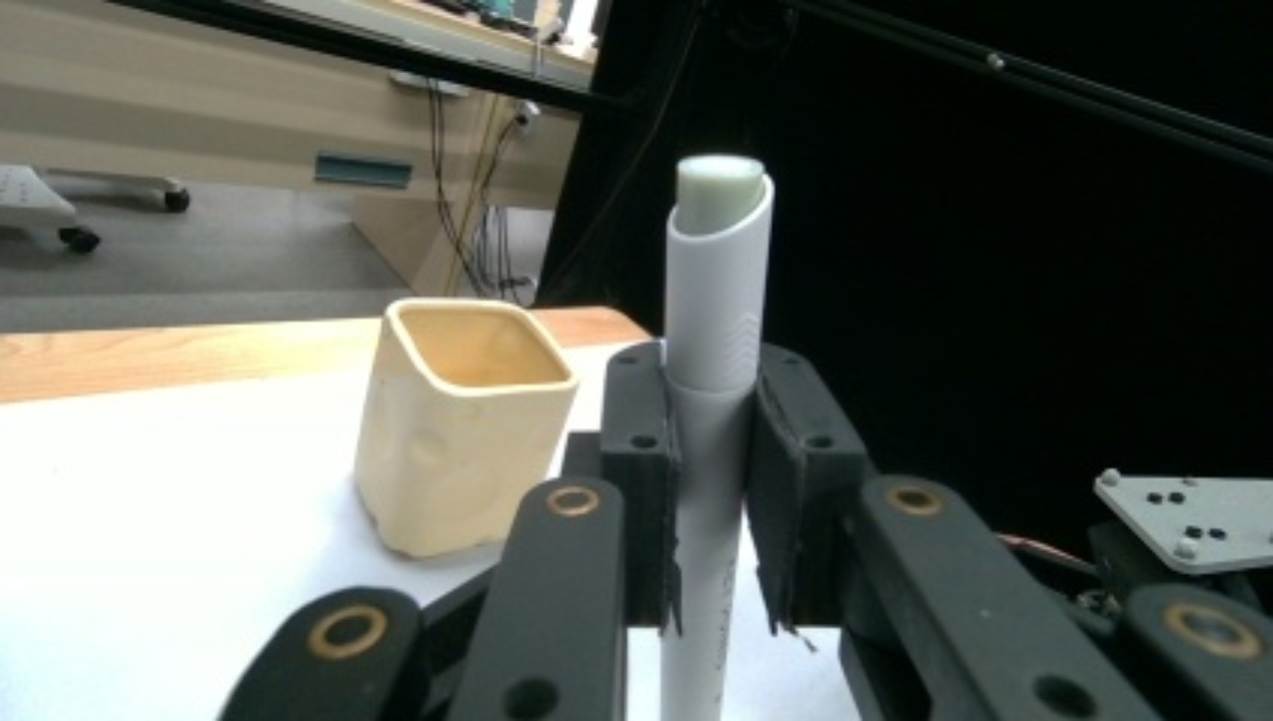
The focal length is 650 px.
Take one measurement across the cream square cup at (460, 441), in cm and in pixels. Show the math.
Actual size ≈ 13.3 cm
Edge pixels: (436, 553), (491, 300)
Size in the image = √((491 − 436)² + (553 − 300)²) = 259 px
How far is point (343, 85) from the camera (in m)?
1.336
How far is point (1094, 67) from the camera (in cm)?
94.8
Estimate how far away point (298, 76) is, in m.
1.275
